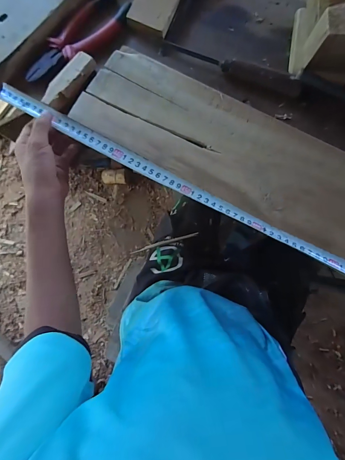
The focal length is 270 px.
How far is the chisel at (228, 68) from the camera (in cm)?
40.0
